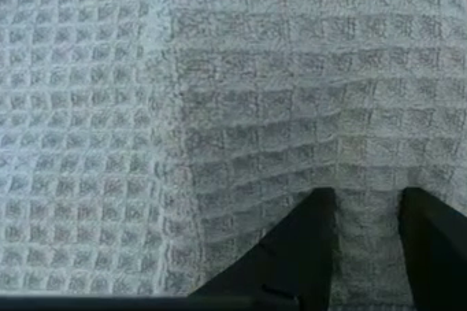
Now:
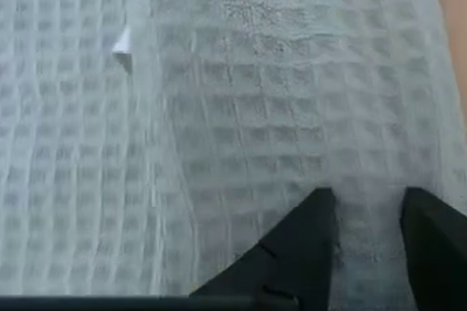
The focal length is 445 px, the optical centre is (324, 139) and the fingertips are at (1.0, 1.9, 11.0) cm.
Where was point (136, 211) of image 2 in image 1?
[137, 224]
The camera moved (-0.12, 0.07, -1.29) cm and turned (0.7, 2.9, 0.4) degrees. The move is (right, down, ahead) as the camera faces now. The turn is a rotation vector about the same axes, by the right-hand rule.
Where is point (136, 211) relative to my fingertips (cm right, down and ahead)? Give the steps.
In image 1: (137, 224)
Lens distortion: small
Corrected for the turn = (137, 224) rotated by (-0.7, -2.9, -0.4) degrees = (110, 233)
Shift in x = 110 - 136 = -26 px
Pixels from centre = 110 - 324 = -214 px
Depth = (focal length × move right - pixels from centre × move ahead) / shift = (445 × (-0.12) - (-214) × (-1.29)) / (-26) = (-53.4 - 276.06) / (-26) = -329.46 / (-26) = 12.7 cm
Right of the camera = (x - centre x) × depth / focal length = (136 - 324) × 12.7 / 445 = -5.4 cm
Down from the camera = (y - centre y) × depth / focal length = (211 - 139) × 12.7 / 445 = 2.1 cm
Offset = (right, down, depth) - fingertips = (-5.4, 2.1, 12.7) - (1.0, 1.9, 11.0) = (-6.4, 0.2, 1.7) cm
Would closing now pinch that exact spot? no
